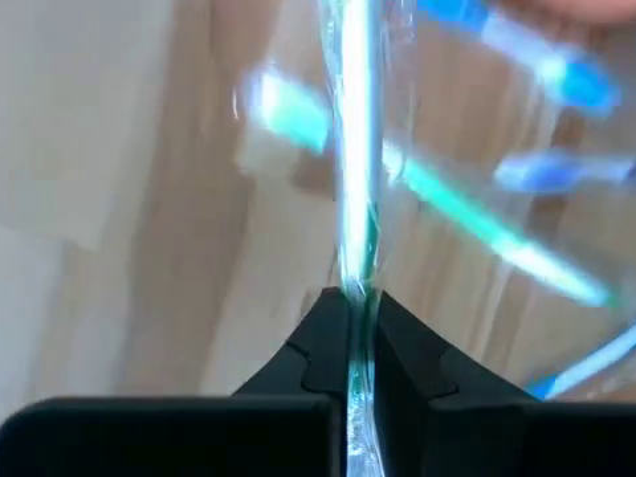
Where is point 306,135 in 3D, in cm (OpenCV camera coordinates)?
(-0.5, -4.2, 17.5)

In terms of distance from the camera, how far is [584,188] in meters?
0.194

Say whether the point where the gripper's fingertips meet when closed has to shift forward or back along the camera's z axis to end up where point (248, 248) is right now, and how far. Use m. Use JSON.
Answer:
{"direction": "forward", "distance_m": 0.066}

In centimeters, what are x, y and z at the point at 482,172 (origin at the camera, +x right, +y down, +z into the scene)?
(7.2, -2.8, 18.7)

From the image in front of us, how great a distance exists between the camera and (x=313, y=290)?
180 millimetres

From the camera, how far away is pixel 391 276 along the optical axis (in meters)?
0.184

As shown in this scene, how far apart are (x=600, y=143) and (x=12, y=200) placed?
0.817ft

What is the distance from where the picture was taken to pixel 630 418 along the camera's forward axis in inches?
1.36

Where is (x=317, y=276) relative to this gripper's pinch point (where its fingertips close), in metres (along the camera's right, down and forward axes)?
(-0.009, -0.004, 0.070)

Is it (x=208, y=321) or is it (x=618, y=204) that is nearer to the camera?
(x=208, y=321)

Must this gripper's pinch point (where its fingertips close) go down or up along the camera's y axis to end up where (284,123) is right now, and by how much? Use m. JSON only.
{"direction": "up", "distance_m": 0.066}

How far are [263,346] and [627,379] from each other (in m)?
0.172

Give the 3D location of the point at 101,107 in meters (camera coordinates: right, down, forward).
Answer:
(-0.084, -0.051, 0.165)

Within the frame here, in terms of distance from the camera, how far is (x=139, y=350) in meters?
0.172

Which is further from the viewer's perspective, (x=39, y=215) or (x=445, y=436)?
(x=39, y=215)

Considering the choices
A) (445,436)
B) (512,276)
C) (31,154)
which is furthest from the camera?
(512,276)

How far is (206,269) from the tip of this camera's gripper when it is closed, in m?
0.085

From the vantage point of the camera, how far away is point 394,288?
185 mm

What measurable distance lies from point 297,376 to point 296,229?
0.117m

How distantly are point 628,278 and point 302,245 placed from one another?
0.503 feet

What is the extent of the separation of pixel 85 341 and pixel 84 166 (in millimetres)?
69

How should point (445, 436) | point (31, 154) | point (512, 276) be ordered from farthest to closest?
point (512, 276) → point (31, 154) → point (445, 436)

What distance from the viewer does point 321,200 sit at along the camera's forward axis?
0.178m

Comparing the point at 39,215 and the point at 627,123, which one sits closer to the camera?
the point at 39,215

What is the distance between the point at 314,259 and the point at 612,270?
13.9cm

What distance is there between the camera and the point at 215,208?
0.173 metres

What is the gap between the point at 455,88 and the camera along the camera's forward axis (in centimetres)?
18.4
